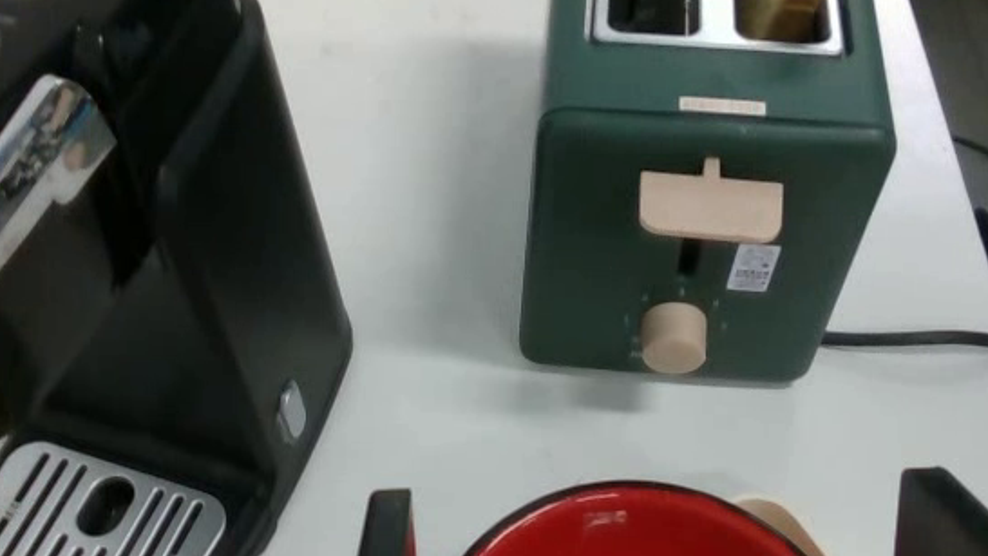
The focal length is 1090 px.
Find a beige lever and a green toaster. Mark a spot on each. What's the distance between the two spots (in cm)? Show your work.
Beige lever: pixel (706, 205), depth ≈ 38.5 cm
Green toaster: pixel (713, 160), depth ≈ 39.4 cm
Difference across the image ≈ 1.8 cm
Depth difference = 39.4 - 38.5 = 0.9 cm
Total distance = √(difference across the image² + depth difference²) = √(1.8² + 0.9²) = 2.0 cm
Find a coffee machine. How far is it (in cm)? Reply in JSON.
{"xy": [114, 299], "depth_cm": 34.0}
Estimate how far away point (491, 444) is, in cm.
49.6
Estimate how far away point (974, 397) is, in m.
0.512
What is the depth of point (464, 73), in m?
0.638
